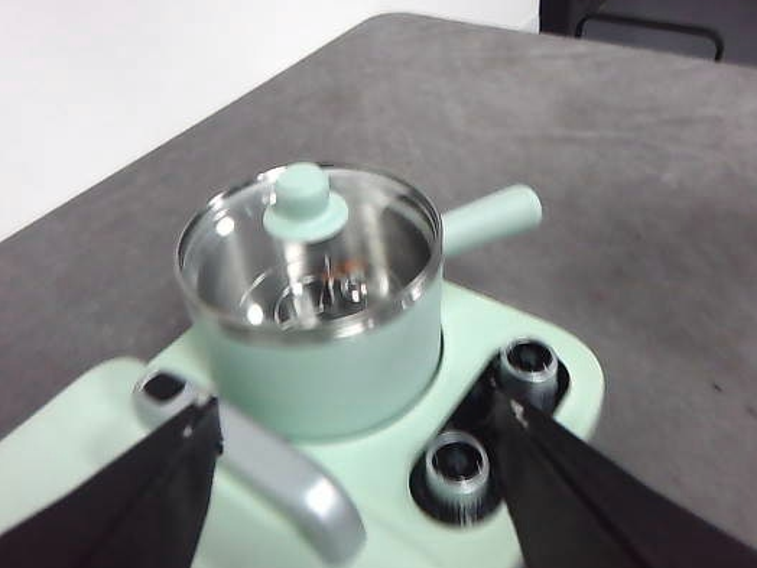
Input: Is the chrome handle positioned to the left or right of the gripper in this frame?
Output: Confirmed: left.
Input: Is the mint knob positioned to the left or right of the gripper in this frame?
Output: Confirmed: left.
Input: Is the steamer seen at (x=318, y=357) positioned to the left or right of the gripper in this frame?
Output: Confirmed: left.
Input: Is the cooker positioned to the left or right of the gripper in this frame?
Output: Confirmed: left.
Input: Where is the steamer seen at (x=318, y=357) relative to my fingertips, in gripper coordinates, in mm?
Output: It's 21 mm to the left, 98 mm down and 195 mm forward.
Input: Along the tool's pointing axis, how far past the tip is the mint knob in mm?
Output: Close to 244 mm.
